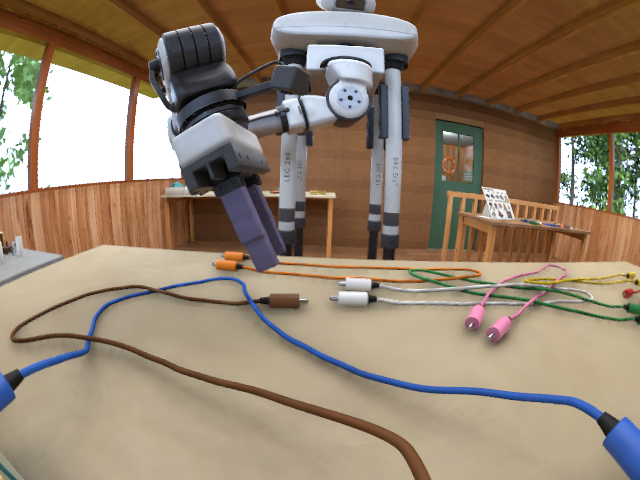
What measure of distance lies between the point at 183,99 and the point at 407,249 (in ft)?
13.008

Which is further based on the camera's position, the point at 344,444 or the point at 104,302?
the point at 104,302

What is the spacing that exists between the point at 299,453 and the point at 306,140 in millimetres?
992

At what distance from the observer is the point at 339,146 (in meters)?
3.580

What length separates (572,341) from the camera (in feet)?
0.524

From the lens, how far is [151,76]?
181 millimetres

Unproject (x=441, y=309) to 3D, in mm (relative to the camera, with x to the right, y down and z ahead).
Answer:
(131, 75, 256)

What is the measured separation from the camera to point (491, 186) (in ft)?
11.769

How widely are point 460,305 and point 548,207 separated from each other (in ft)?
10.792

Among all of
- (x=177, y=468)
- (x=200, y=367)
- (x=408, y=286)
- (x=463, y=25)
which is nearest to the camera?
(x=177, y=468)

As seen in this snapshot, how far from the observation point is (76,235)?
166.6 centimetres

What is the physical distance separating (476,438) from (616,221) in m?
4.753

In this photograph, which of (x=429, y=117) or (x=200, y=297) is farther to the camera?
(x=429, y=117)

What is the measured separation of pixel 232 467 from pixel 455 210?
432.8cm

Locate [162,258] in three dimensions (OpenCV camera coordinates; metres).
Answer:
(-0.267, 0.031, 0.389)

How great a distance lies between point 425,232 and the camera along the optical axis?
3.807 metres

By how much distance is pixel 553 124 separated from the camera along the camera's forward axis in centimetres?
313.9

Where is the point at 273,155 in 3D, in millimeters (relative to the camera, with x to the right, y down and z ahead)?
(-677, -1230, 3642)

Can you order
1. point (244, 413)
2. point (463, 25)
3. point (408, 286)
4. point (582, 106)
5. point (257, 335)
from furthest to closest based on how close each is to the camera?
point (582, 106) → point (463, 25) → point (408, 286) → point (257, 335) → point (244, 413)

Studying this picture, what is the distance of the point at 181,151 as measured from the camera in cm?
17.3

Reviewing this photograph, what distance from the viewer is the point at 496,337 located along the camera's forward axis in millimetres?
184

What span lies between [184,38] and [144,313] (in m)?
0.271

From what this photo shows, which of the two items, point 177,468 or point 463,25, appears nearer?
point 177,468
